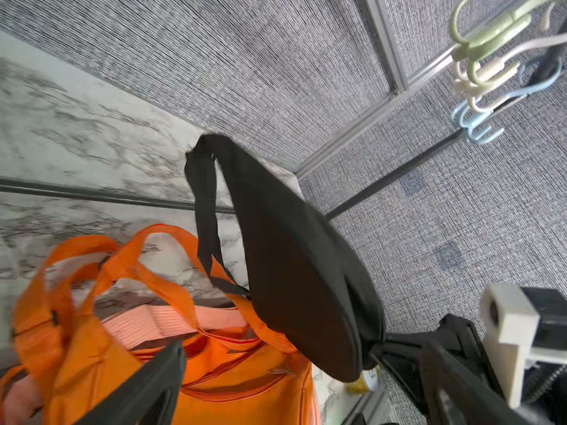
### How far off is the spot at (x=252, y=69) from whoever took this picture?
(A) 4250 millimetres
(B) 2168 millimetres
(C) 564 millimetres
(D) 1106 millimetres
(C)

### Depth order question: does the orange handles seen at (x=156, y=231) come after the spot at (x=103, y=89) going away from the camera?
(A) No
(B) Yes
(A)

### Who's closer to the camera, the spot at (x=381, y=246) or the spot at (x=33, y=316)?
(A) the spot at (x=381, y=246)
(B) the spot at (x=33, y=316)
(B)

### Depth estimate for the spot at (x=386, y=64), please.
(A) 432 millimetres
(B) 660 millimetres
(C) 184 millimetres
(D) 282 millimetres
(B)

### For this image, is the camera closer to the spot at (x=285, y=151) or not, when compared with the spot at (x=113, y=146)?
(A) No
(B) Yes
(A)

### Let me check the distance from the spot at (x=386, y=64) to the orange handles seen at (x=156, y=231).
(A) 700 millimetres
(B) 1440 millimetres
(A)

